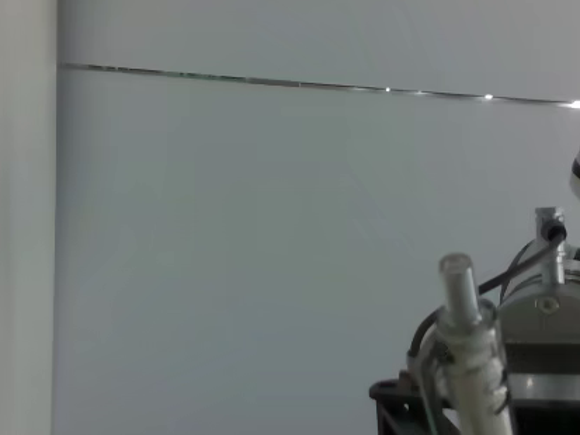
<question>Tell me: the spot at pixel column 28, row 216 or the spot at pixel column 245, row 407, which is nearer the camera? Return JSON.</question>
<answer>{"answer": "spot at pixel column 28, row 216"}</answer>
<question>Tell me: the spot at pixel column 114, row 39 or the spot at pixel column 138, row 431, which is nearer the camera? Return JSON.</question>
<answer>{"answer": "spot at pixel column 114, row 39"}</answer>
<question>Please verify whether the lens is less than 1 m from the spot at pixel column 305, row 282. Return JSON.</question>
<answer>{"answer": true}</answer>
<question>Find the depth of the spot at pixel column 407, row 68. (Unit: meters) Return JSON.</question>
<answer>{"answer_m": 0.742}</answer>
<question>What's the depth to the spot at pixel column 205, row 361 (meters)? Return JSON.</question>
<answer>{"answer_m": 0.815}</answer>
